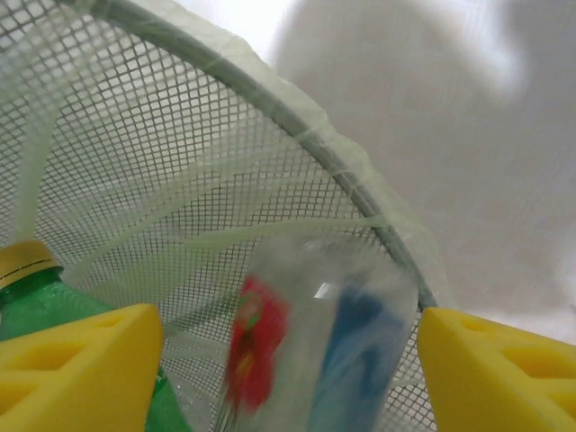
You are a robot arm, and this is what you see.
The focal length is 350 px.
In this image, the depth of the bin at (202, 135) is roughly 13.3 centimetres.
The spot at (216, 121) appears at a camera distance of 13.0 centimetres.
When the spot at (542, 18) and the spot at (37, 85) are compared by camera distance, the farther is the spot at (542, 18).
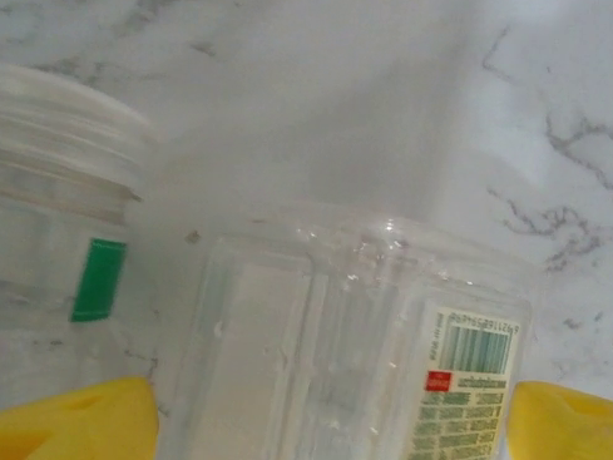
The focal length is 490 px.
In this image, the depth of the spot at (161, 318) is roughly 14.1 centimetres.
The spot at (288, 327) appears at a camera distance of 11.7 centimetres.
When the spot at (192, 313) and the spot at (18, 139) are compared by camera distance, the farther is the spot at (192, 313).
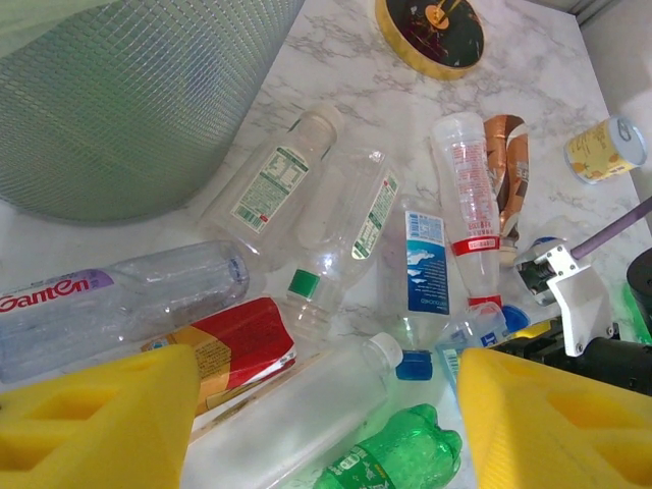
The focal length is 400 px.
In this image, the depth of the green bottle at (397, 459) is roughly 28.8 centimetres.
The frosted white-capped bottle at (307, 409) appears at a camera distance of 28.3 centimetres.
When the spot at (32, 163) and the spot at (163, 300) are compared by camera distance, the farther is the spot at (163, 300).
